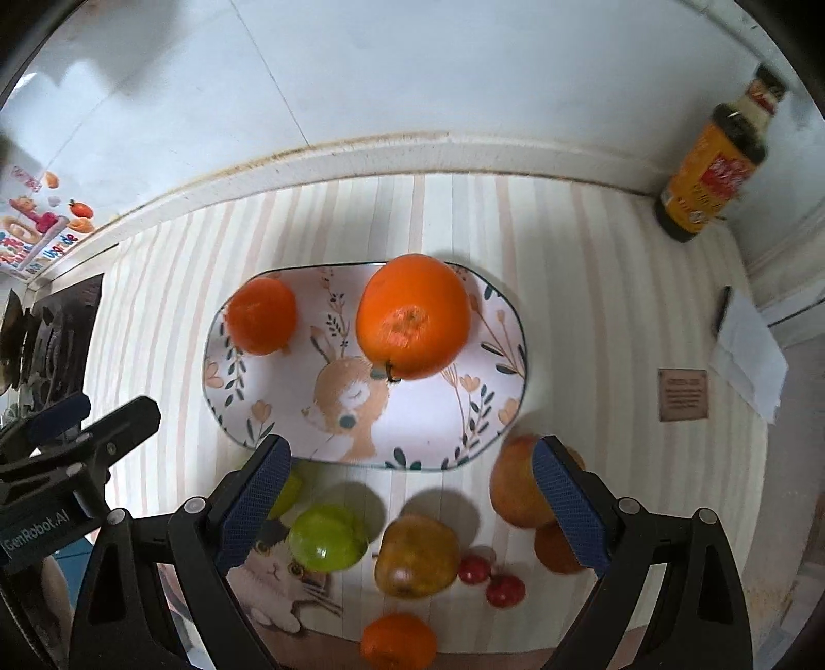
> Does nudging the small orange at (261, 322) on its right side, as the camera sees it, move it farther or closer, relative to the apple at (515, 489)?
farther
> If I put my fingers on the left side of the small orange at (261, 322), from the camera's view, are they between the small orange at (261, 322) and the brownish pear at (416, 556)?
no
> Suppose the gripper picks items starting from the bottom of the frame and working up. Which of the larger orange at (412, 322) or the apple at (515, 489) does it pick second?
the larger orange
